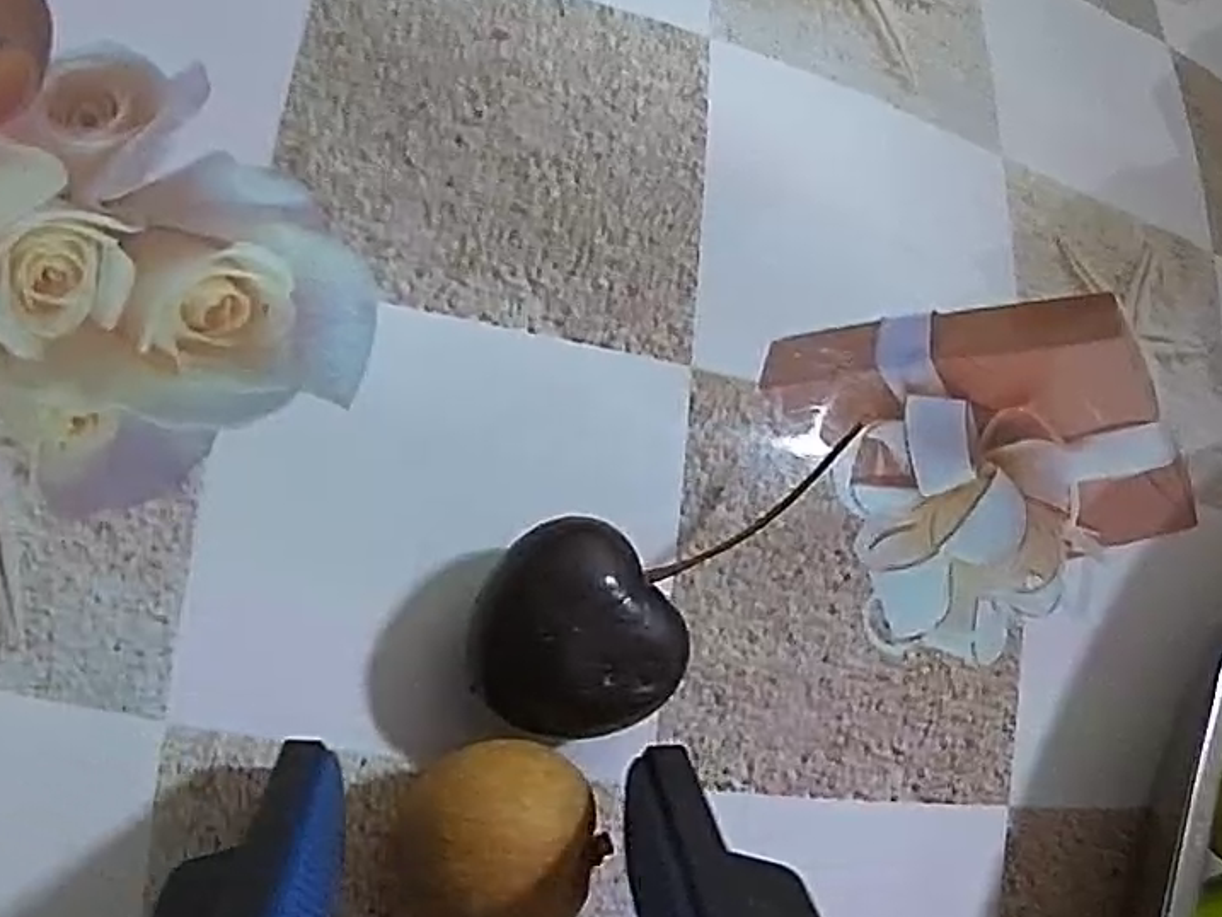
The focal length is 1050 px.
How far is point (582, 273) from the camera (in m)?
0.155
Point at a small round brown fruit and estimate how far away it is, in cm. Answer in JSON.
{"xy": [498, 822], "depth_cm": 11.4}
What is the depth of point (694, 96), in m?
0.165
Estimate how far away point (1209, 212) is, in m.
0.198
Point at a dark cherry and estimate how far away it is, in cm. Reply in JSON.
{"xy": [573, 651], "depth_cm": 12.4}
